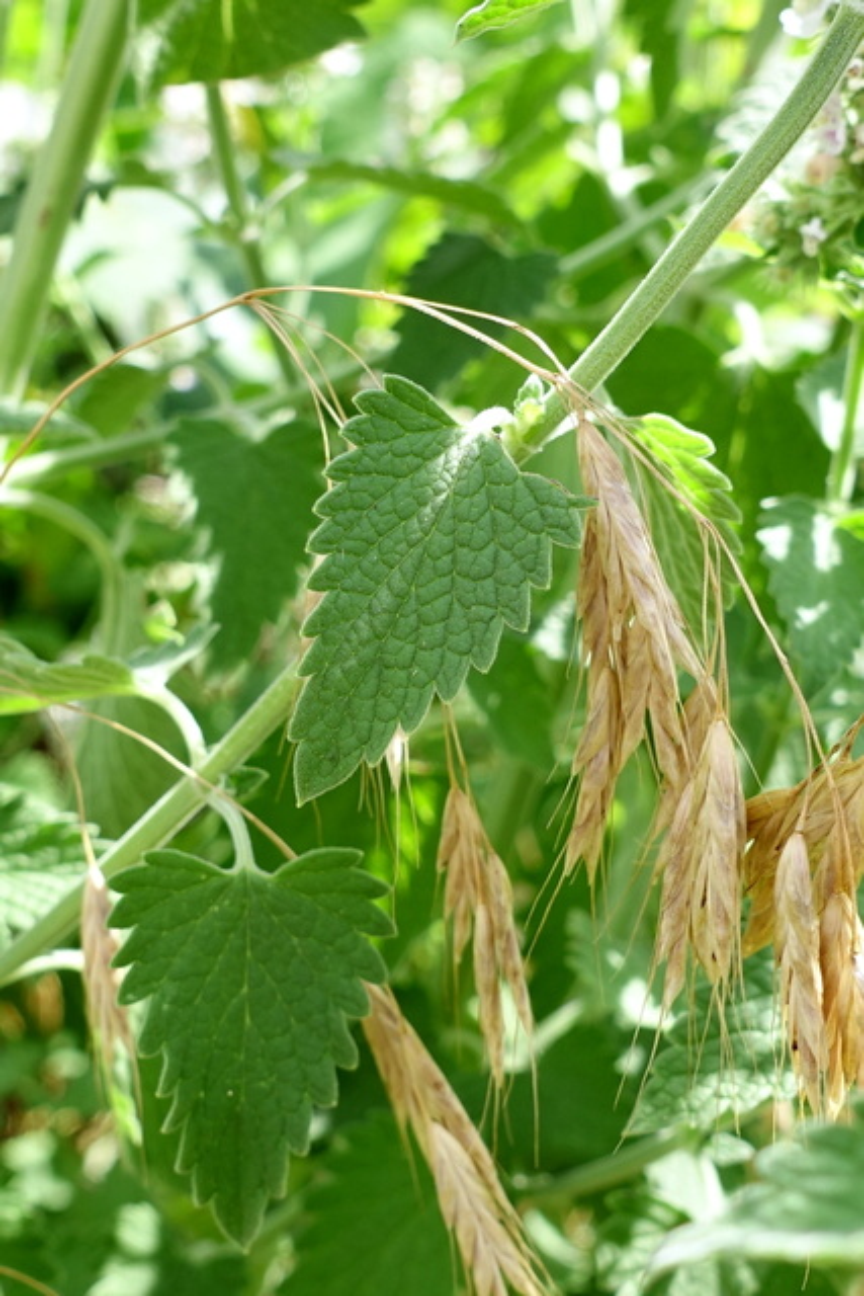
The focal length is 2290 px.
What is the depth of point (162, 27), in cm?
26.6
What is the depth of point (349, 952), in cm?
20.3
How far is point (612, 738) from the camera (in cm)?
18.4
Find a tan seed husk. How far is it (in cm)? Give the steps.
Pixel: (482, 920)
Edges: (454, 786), (502, 1084)
Span in the image = √((502 - 454)² + (1084 - 786)²) = 302 px
Real span ≈ 2.6 cm
Depth = focal length · real span / span in the image = 2290 · 2.6 / 302 = 19.7 cm
